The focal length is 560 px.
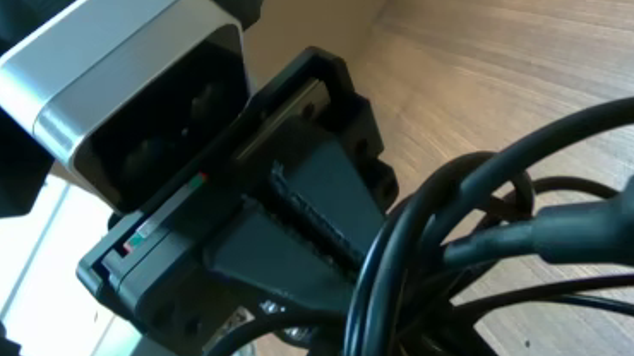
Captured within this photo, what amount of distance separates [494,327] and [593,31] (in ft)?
0.982

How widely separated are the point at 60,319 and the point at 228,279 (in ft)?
9.367

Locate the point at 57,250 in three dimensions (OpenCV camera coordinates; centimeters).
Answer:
(-117.4, 33.1, 263.4)

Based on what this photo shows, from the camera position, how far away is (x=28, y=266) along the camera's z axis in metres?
2.633

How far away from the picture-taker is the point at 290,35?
0.940m

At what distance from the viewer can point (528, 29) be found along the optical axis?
0.601 metres

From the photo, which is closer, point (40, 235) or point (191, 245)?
point (191, 245)

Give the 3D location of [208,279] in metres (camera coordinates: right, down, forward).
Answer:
(-0.030, 0.028, 0.159)

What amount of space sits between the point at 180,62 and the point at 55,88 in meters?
0.021

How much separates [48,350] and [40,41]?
9.642 ft

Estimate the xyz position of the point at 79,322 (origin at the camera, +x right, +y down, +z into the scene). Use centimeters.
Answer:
(-100.8, 61.9, 247.3)

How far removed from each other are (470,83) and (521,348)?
13.05 inches

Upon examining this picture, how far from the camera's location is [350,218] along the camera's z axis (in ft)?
0.482

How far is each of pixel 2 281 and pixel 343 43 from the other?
2.350m

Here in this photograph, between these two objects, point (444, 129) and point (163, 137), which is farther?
point (444, 129)

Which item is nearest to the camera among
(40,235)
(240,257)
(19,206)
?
(240,257)

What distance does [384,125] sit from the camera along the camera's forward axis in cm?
79.4

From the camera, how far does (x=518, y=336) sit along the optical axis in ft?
1.499

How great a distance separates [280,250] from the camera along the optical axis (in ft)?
0.477

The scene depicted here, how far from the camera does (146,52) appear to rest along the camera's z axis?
0.333 feet

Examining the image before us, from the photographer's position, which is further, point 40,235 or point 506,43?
point 40,235

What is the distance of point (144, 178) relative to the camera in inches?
5.07

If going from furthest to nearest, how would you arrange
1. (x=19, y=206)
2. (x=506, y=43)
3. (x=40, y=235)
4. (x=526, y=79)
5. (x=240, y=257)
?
1. (x=40, y=235)
2. (x=506, y=43)
3. (x=526, y=79)
4. (x=19, y=206)
5. (x=240, y=257)
